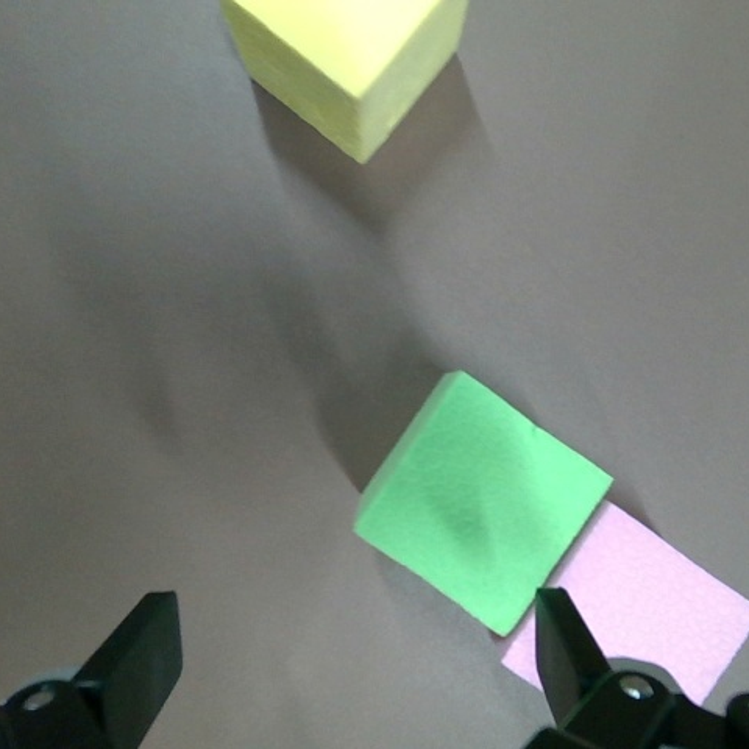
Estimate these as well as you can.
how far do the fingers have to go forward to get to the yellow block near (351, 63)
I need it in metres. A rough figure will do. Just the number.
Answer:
0.04
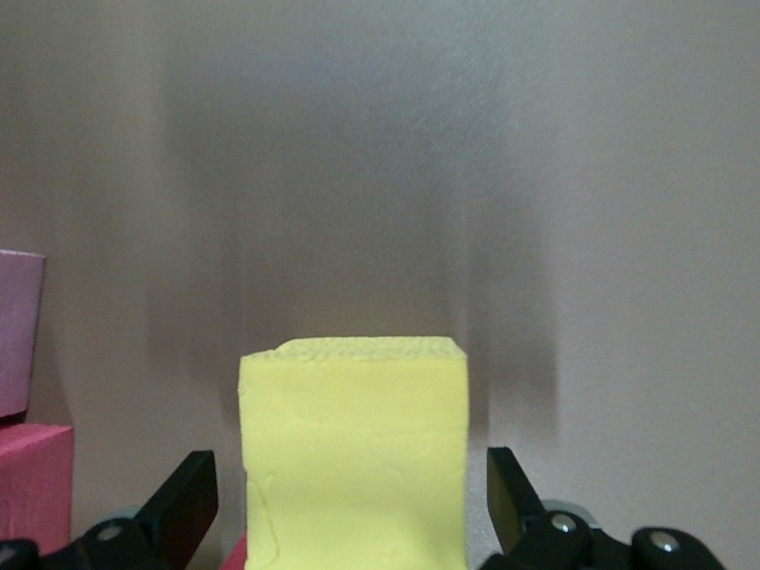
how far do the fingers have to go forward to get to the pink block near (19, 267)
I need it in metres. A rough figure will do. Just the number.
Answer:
0.02
